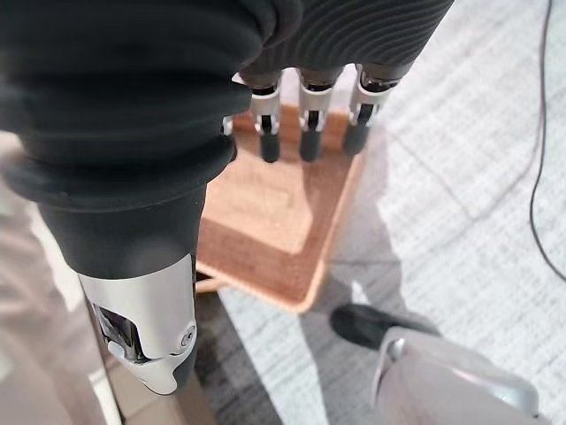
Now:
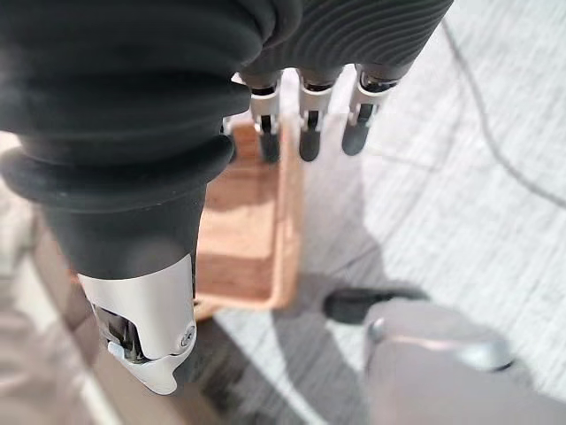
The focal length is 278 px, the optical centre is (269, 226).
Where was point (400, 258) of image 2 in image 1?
[424, 292]
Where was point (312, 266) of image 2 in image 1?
[332, 273]
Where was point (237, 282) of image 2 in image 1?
[257, 268]
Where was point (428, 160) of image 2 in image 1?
[485, 203]
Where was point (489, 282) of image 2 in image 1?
[507, 343]
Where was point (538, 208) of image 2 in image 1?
out of view
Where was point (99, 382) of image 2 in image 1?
[96, 328]
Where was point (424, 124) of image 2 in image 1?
[492, 165]
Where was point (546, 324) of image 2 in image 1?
[548, 399]
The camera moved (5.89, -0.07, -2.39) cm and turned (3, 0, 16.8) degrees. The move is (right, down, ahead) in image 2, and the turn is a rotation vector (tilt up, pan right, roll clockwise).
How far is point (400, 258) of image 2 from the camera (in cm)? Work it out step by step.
Match in image 1: (424, 292)
Lens distortion: small
With the camera's turn undone = (424, 292) rotated by (-3, 0, -16.8) degrees = (440, 259)
Parallax in x = 440 − 400 = 40 px
Pixels from centre = 440 − 269 = 171 px
Depth = (focal length × move right − pixels from centre × move ahead) / parallax = (278 × 5.89 − 171 × (-2.39)) / 40 = (1637.42 − (-408.69)) / 40 = 2046.11 / 40 = 51.2 cm
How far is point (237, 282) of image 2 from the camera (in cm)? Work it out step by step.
Match in image 1: (257, 268)
Lens distortion: small
With the camera's turn undone = (257, 268) rotated by (-3, 0, -16.8) degrees = (272, 285)
Parallax in x = 272 − 237 = 35 px
Pixels from centre = 272 − 269 = 3 px
Depth = (focal length × move right − pixels from centre × move ahead) / parallax = (278 × 5.89 − 3 × (-2.39)) / 35 = (1637.42 − (-7.17)) / 35 = 1644.59 / 35 = 47.0 cm
